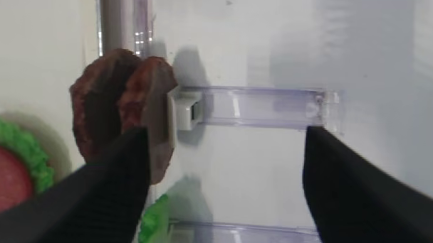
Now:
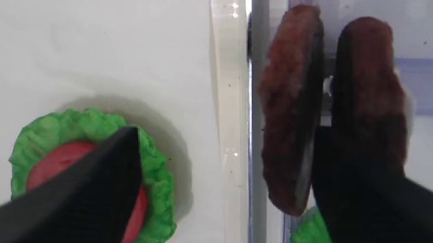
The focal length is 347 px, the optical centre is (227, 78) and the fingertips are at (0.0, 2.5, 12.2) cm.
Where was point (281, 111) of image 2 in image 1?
[77, 101]
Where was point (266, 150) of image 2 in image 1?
[74, 125]
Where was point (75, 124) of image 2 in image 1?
out of view
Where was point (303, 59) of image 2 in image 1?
[98, 75]
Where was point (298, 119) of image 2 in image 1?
[88, 106]
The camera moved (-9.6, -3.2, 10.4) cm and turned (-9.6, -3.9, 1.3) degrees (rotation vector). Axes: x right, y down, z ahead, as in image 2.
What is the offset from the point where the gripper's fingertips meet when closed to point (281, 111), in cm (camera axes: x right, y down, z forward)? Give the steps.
Same point in image 1: (77, 101)
Lens distortion: small
With the camera's turn undone = (77, 101) rotated by (9.6, 3.9, -1.3) degrees = (104, 46)
Disparity in x = 104 - 281 = -177 px
Pixels from centre = 104 - 227 = -123 px
Depth = (focal length * move right - pixels from centre * move ahead) / disparity = (347 * (-9.6) - (-123) * 10.4) / (-177) = (-3331.2 - (-1279.2)) / (-177) = -2052 / (-177) = 11.6 cm
Right of the camera = (x - centre x) * depth / focal length = (281 - 227) * 11.6 / 347 = 1.8 cm
Down from the camera = (y - centre y) * depth / focal length = (111 - 78) * 11.6 / 347 = 1.1 cm
From the fingertips = (right, down, depth) - fingertips = (1.8, 1.1, 11.6) - (0.0, 2.5, 12.2) = (1.8, -1.4, -0.6) cm
Is that point where the fingertips would close? maybe
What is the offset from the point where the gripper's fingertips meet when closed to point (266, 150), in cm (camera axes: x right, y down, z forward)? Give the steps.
Same point in image 1: (74, 125)
Lens distortion: small
With the camera's turn undone = (74, 125) rotated by (9.6, 3.9, -1.3) degrees = (103, 69)
Disparity in x = 103 - 266 = -163 px
Pixels from centre = 103 - 227 = -124 px
Depth = (focal length * move right - pixels from centre * move ahead) / disparity = (347 * (-9.6) - (-124) * 10.4) / (-163) = (-3331.2 - (-1289.6)) / (-163) = -2041.6 / (-163) = 12.5 cm
Right of the camera = (x - centre x) * depth / focal length = (266 - 227) * 12.5 / 347 = 1.4 cm
Down from the camera = (y - centre y) * depth / focal length = (150 - 78) * 12.5 / 347 = 2.6 cm
From the fingertips = (right, down, depth) - fingertips = (1.4, 2.6, 12.5) - (0.0, 2.5, 12.2) = (1.4, 0.1, 0.3) cm
Is that point where the fingertips would close? yes
